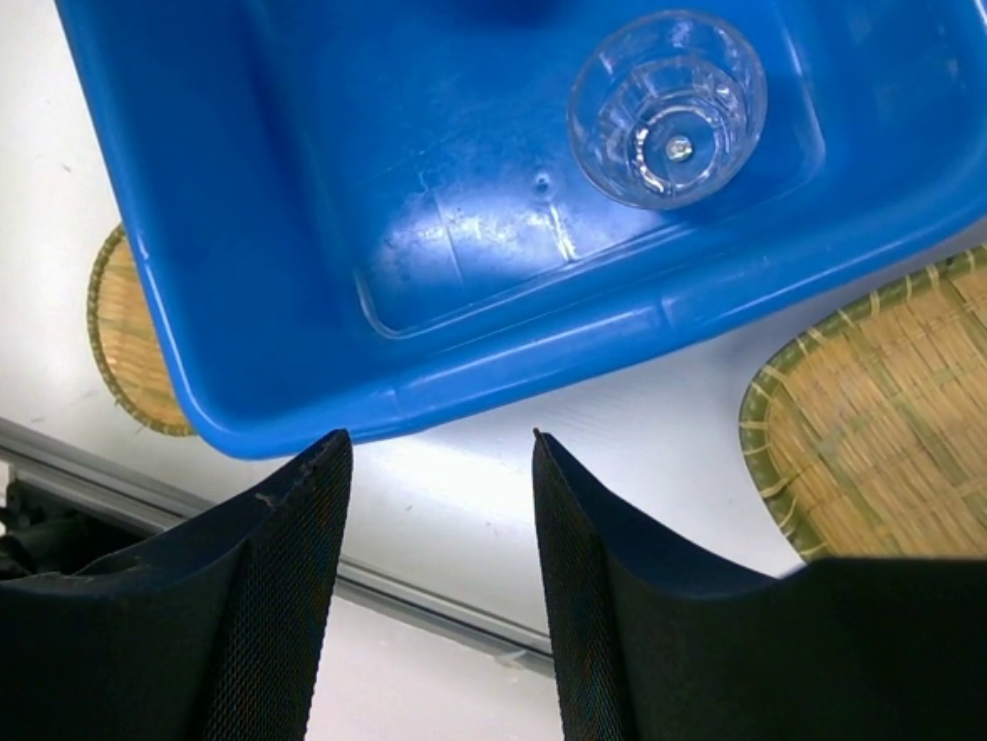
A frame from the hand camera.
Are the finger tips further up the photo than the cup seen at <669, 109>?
No.
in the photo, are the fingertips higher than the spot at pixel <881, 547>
Yes.
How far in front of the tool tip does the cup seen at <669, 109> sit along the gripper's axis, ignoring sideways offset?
Roughly 26 centimeters.
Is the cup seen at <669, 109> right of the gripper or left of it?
Right.
